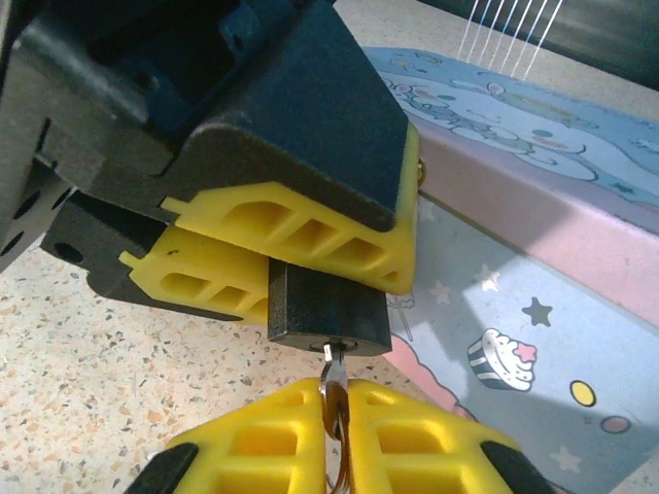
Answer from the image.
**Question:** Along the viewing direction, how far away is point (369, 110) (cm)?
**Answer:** about 7.5 cm

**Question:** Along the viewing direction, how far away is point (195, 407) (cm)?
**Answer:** about 14.1 cm

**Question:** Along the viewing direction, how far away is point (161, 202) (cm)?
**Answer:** about 6.0 cm

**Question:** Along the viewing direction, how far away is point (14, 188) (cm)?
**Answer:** about 6.0 cm

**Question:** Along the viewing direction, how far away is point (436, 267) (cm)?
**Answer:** about 11.2 cm

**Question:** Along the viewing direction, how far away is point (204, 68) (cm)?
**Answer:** about 5.9 cm

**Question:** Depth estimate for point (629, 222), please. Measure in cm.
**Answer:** about 7.6 cm

